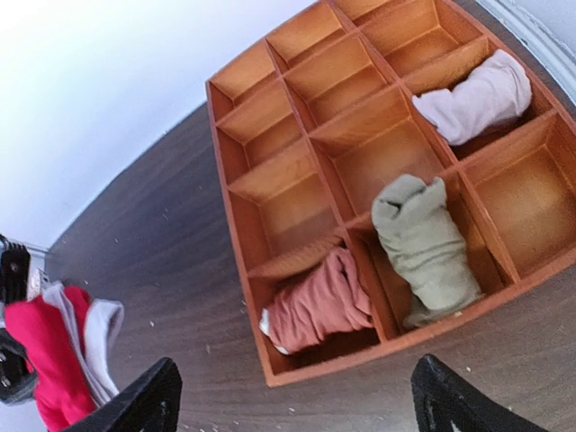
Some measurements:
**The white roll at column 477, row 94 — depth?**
Approx. 17.1 cm

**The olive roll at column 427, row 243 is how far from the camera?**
Approx. 18.2 cm

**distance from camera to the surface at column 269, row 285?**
Approx. 24.2 cm

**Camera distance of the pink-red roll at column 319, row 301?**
Approx. 20.1 cm

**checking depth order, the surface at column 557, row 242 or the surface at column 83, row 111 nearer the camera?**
The surface at column 557, row 242

